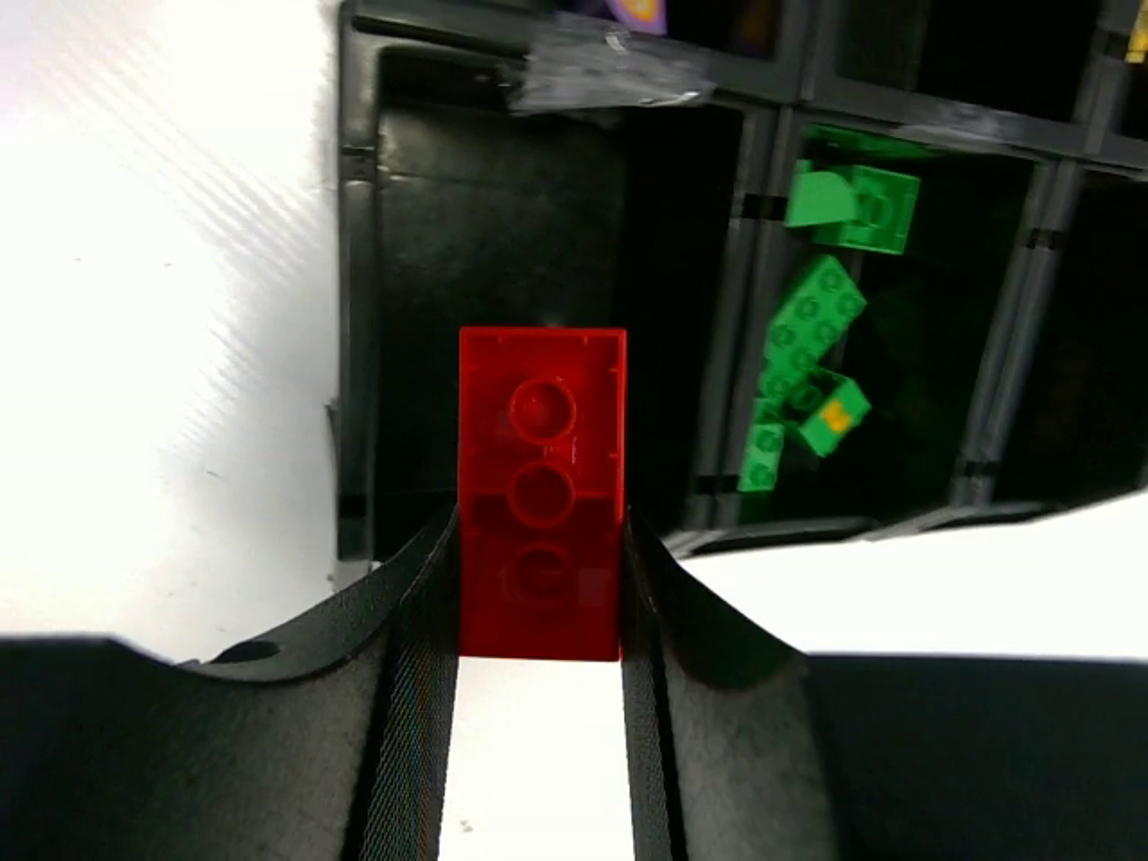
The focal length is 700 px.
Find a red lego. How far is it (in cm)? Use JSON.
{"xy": [540, 390], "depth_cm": 13.2}
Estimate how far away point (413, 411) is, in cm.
26.9
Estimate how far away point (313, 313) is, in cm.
24.9
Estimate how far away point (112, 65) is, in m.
0.208
